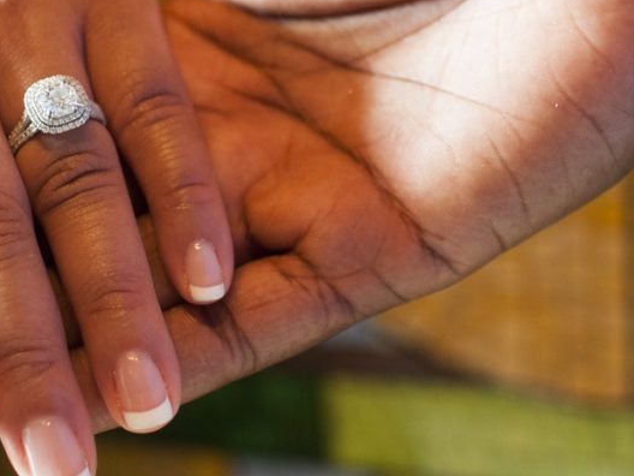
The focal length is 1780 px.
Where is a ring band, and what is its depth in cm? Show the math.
Position in the image: (53, 109)
Edge pixels: (7, 134), (88, 94)
Apparent span = √((88 − 7)² + (134 − 94)²) = 90 px
Real span ≈ 1.8 cm
Depth = focal length × real span ÷ apparent span = 1780 × 1.8 ÷ 90 = 35.6 cm
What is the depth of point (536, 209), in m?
0.369
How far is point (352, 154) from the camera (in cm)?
37.7
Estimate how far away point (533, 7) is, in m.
0.368
